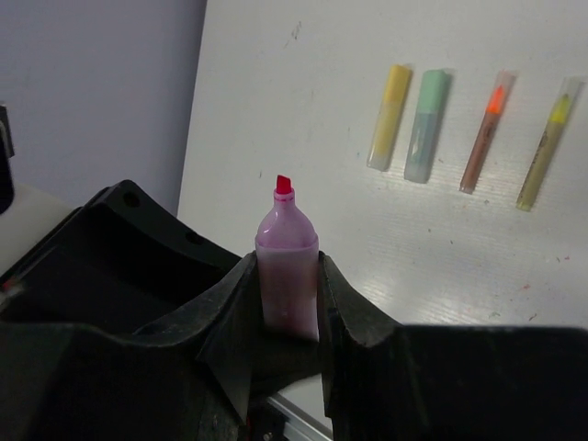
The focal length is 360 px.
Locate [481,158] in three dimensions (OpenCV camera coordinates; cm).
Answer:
(18.0, -6.0, 35.9)

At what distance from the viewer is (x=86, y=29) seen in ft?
1.908

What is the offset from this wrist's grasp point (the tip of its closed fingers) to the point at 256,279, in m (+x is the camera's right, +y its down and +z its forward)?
(-0.011, 0.004, -0.019)

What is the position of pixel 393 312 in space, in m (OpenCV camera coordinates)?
(0.106, 0.109, 0.416)

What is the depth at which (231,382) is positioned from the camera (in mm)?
86

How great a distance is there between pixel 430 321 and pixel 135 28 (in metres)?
0.673

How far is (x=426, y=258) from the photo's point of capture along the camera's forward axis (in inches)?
15.46

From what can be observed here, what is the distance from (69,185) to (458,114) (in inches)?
23.54

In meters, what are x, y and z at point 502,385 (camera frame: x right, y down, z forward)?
(0.017, 0.014, 0.031)

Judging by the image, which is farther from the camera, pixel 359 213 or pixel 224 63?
pixel 224 63

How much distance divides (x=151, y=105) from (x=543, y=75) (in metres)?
0.624

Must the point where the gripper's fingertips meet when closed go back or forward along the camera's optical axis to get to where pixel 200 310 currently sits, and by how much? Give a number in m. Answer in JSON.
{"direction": "back", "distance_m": 0.061}

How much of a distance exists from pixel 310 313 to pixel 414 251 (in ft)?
0.928

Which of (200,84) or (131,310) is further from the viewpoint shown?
(200,84)

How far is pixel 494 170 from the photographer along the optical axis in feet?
1.155

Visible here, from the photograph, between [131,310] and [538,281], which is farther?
[538,281]

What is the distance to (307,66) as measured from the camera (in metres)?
0.510

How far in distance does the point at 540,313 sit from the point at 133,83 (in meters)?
0.698

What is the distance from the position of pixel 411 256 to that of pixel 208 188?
0.395 m

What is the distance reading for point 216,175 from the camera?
2.100ft

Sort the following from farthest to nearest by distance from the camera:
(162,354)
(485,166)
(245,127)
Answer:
(245,127)
(485,166)
(162,354)

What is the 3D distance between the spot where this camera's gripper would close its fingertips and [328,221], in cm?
33.3

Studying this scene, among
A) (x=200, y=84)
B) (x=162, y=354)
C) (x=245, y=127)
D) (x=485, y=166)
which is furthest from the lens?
(x=200, y=84)

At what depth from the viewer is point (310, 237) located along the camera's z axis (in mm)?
131

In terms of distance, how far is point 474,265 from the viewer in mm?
362

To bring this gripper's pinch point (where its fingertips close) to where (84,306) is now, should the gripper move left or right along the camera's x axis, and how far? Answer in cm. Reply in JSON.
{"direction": "left", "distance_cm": 6.9}

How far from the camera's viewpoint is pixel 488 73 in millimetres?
358
